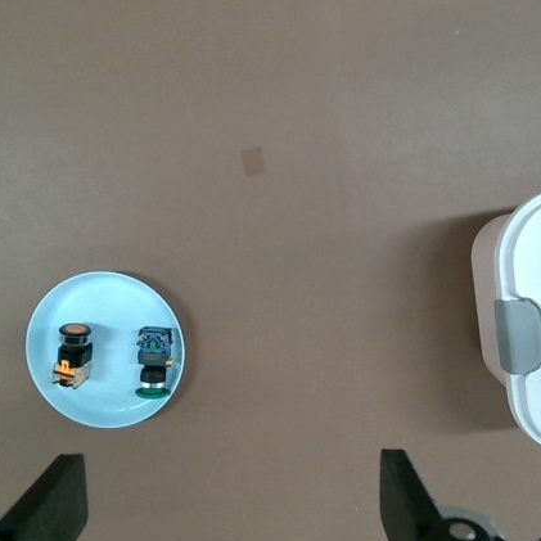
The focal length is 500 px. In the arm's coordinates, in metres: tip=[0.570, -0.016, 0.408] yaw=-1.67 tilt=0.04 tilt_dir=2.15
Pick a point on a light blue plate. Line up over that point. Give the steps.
Light blue plate: at (113, 302)
Where the gripper would land: (271, 285)
Gap right in the picture: about -0.184 m
Gap up in the picture: about -0.017 m
Picture right, in the arm's axes = (cos(yaw), sin(yaw)) = (cos(-1.67), sin(-1.67)) = (-0.099, -0.995)
Picture up, in the arm's axes = (-sin(yaw), cos(yaw)) = (0.995, -0.099)
Move = gap right * picture right + gap up * picture up = -0.184 * (-0.099, -0.995) + (-0.017) * (0.995, -0.099) = (0.001, 0.185) m
Goal = tip + move = (0.570, -0.016) + (0.001, 0.185) = (0.571, 0.169) m
Distance to move = sqrt(0.001^2 + 0.185^2) = 0.185 m
Lined up to begin with (within 0.02 m)? 0.185 >= 0.02, so no
